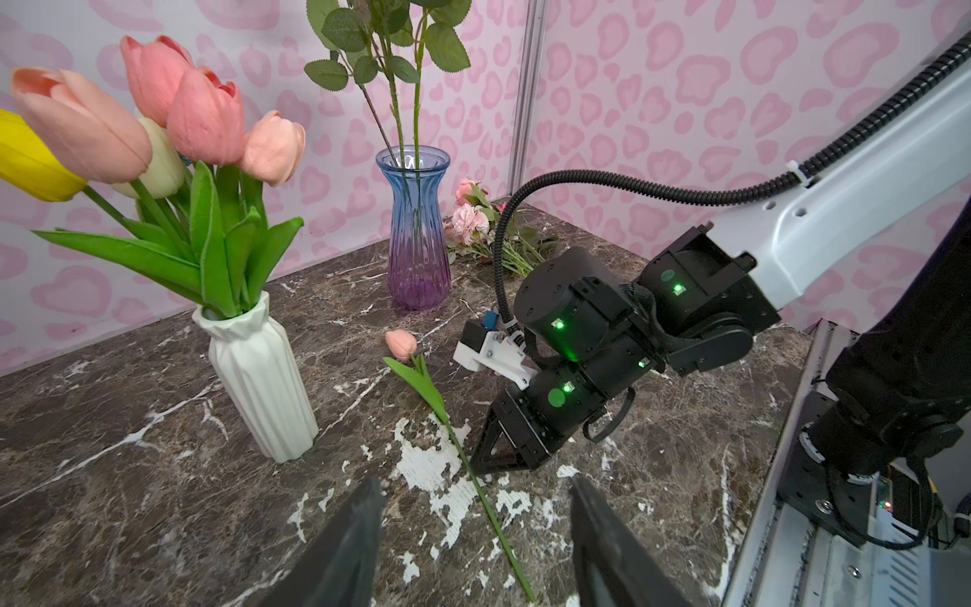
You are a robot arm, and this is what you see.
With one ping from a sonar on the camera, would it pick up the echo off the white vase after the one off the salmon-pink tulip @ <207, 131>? yes
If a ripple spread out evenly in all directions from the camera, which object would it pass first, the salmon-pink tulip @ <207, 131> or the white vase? the salmon-pink tulip
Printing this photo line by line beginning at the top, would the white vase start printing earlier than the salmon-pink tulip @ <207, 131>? no
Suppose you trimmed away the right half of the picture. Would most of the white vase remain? yes
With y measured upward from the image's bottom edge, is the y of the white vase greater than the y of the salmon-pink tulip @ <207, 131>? no
